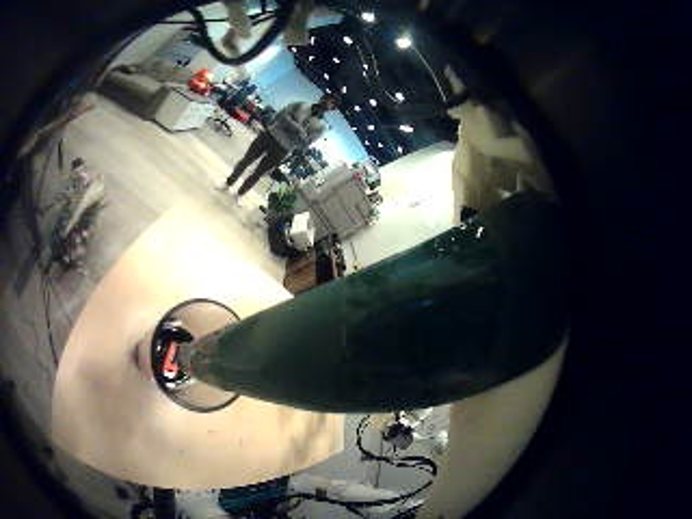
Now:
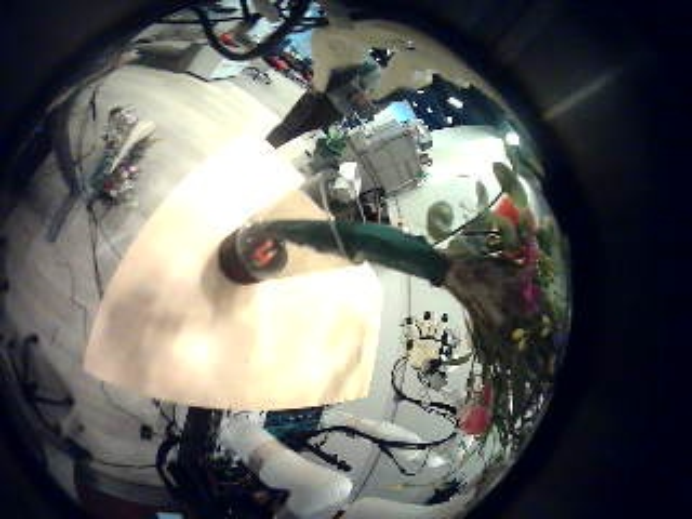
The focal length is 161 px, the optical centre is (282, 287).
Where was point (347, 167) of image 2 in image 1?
[299, 219]
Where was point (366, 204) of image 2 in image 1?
[321, 252]
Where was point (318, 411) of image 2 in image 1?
[285, 479]
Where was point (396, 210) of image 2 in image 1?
[351, 253]
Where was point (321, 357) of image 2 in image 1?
[270, 436]
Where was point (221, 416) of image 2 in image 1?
[175, 491]
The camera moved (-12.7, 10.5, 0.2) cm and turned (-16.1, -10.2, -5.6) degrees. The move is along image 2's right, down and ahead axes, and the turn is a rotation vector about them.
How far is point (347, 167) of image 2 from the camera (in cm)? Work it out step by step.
In image 1: (299, 219)
Lens distortion: too large to triangulate
Depth ≈ 160.4 cm
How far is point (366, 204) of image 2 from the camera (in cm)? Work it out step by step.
In image 1: (321, 252)
Lens distortion: too large to triangulate
Depth ≈ 169.4 cm
